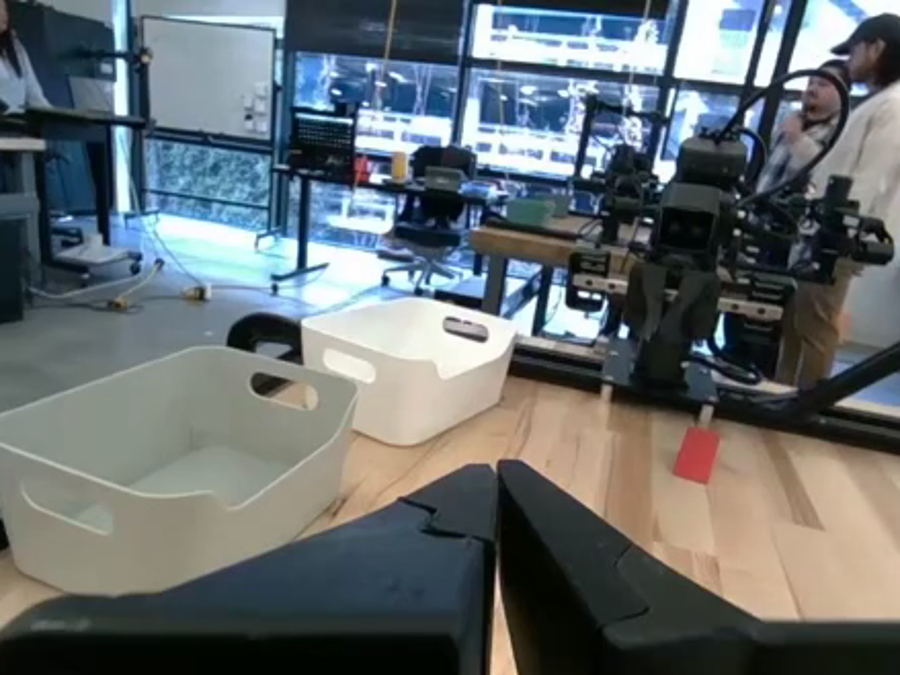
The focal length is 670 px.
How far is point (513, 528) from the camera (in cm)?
8.7
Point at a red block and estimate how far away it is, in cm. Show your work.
Position in the image: (700, 448)
Edge pixels: (690, 478), (706, 429)
Apparent span = √((706 − 690)² + (478 − 429)²) = 52 px
Actual span ≈ 4.5 cm
Depth = focal length × actual span ÷ apparent span = 670 × 4.5 ÷ 52 = 58.0 cm
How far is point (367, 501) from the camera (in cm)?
47.2
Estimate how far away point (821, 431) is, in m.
0.70
